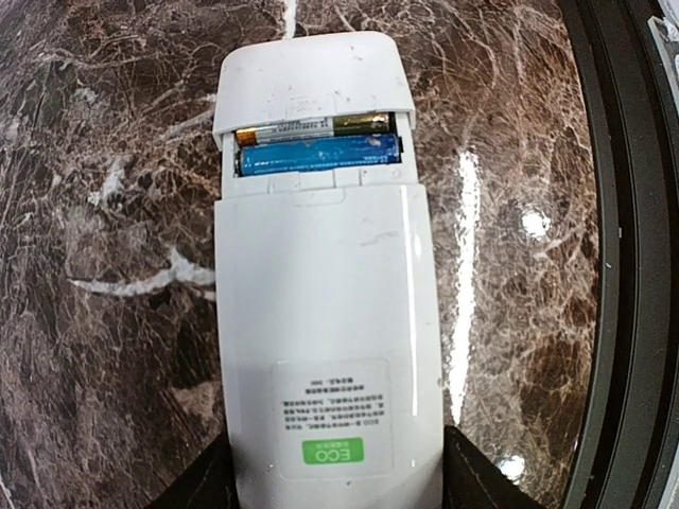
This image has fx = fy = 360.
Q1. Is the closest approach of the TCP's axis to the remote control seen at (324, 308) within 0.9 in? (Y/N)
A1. N

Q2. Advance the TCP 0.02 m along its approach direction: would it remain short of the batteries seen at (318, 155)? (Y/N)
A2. Y

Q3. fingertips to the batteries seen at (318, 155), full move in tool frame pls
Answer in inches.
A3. 0.2 to the left; 2.9 up; 1.3 forward

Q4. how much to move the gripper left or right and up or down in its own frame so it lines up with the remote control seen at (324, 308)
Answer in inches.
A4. 0.2 to the left; 1.6 up

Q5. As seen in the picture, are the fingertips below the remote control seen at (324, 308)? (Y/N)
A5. Y

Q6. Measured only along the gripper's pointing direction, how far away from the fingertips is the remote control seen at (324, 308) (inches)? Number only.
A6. 0.4

